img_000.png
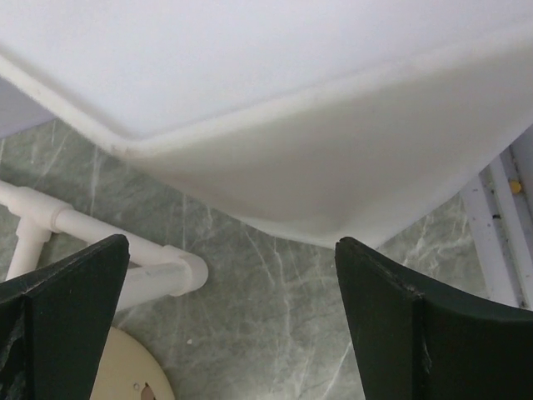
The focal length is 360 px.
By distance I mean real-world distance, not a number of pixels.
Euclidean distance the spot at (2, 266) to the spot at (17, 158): 13.1 cm
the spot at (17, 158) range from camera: 42.3 cm
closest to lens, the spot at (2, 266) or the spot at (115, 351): the spot at (115, 351)
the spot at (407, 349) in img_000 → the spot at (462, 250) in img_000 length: 25.0 cm
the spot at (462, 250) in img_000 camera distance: 30.2 cm
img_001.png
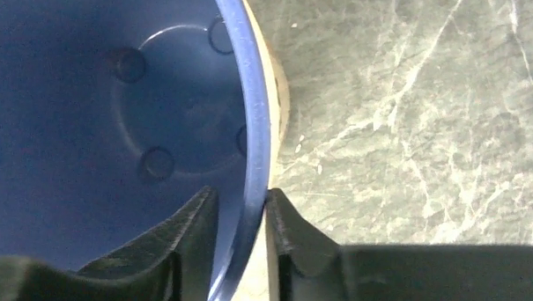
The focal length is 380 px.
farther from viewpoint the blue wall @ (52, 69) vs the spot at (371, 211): the spot at (371, 211)
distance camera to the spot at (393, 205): 41.1 cm
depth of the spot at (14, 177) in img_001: 25.3 cm
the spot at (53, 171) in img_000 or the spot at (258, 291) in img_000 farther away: the spot at (53, 171) in img_000
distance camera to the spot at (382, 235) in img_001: 41.8 cm
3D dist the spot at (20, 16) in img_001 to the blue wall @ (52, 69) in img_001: 4.2 cm
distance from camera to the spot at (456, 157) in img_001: 39.4 cm
